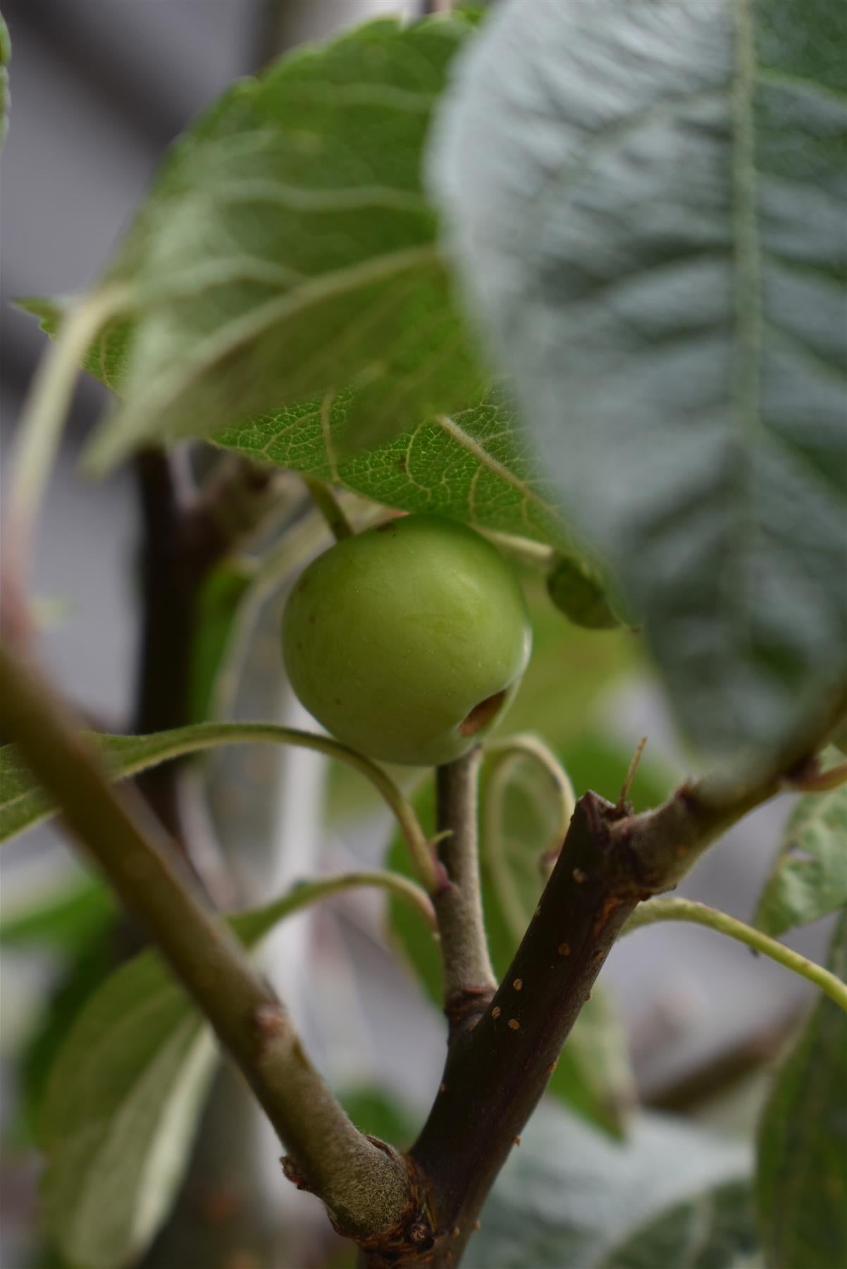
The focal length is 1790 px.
Estimate how far from the lens the leaf underside at pixel (x=297, y=252) is. In inches, please. Reply in plain English.
Answer:
From where the picture was taken, the leaf underside at pixel (x=297, y=252) is about 7.1 inches away.
Work out how far the branch at pixel (x=525, y=1026) is from the camera's viewpoint. In inches, please. Reply in plain English.
Answer:
The branch at pixel (x=525, y=1026) is at a depth of 8.3 inches.
What is the range offset of the spot at (x=335, y=600) behind the spot at (x=228, y=386)? In inches, please. Reply in plain English.
Answer:
From the viewpoint, the spot at (x=335, y=600) is farther than the spot at (x=228, y=386) by approximately 1.5 inches.
So how far away from us is the green fruit at pixel (x=407, y=640) in this picture? In inches, please. Reply in plain English.
Answer:
The depth of the green fruit at pixel (x=407, y=640) is 8.5 inches.
